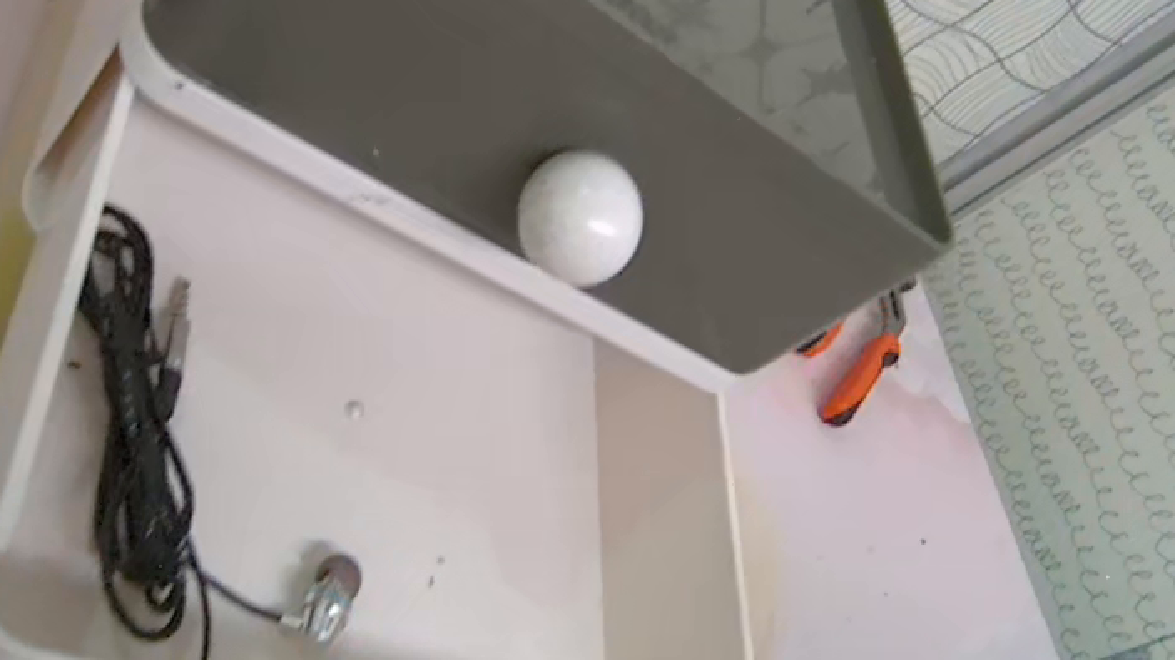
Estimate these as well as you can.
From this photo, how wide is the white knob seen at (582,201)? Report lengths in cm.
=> ~2.9 centimeters
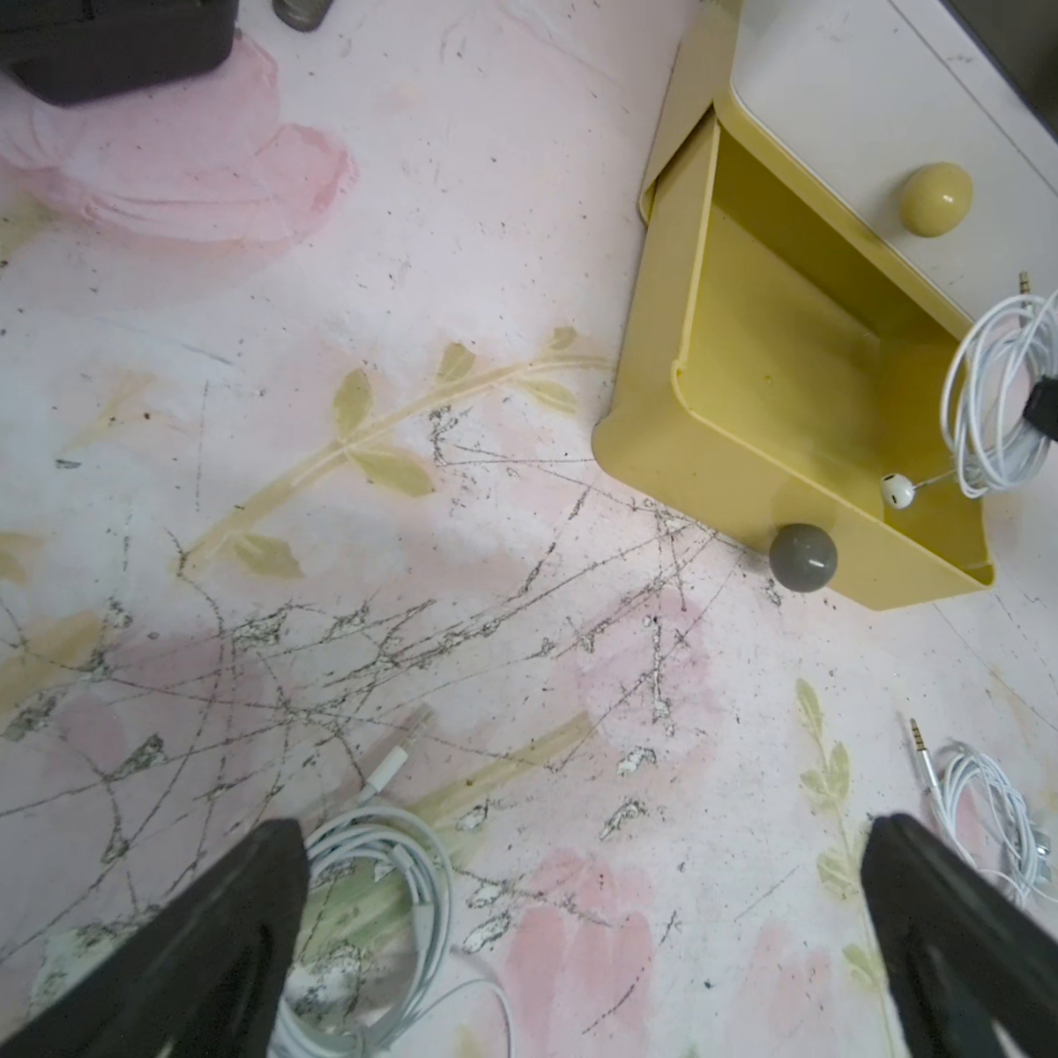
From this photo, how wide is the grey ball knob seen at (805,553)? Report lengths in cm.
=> ~2.8 centimeters
